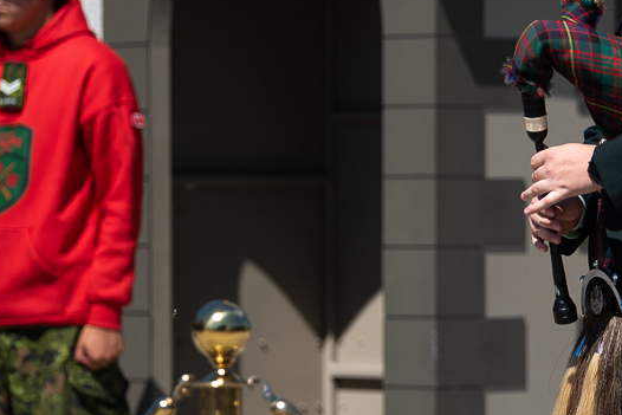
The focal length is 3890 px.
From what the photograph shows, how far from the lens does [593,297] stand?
686 cm

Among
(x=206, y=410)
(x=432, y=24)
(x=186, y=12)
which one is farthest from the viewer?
(x=186, y=12)

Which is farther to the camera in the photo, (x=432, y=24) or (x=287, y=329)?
(x=287, y=329)

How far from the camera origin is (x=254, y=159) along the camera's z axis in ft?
42.9

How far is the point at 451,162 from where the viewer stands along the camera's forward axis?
1077 centimetres

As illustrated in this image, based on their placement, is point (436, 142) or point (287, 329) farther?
point (287, 329)

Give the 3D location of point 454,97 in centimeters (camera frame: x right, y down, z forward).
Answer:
(40, -31, 1079)

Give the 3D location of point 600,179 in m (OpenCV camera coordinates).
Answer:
(0.48, -0.05, 6.49)

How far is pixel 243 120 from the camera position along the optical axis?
13.0 meters

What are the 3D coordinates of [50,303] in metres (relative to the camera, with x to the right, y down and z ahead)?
(-0.68, 0.25, 10.26)

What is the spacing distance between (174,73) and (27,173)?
7.86 feet

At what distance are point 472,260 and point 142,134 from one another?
3.34 ft

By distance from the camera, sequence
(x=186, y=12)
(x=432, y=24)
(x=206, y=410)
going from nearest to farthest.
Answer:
1. (x=206, y=410)
2. (x=432, y=24)
3. (x=186, y=12)

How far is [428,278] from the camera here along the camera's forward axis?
10706 mm

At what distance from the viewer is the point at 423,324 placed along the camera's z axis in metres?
10.7

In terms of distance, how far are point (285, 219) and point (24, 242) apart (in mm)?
2879

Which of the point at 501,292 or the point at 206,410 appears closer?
the point at 206,410

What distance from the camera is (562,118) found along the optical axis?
432 inches

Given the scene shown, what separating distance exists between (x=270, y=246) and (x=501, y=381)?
91.1 inches

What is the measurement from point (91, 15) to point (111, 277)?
5.91m

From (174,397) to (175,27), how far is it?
14.3 feet

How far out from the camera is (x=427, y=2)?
35.1 feet

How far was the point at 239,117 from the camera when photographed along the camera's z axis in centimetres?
1303
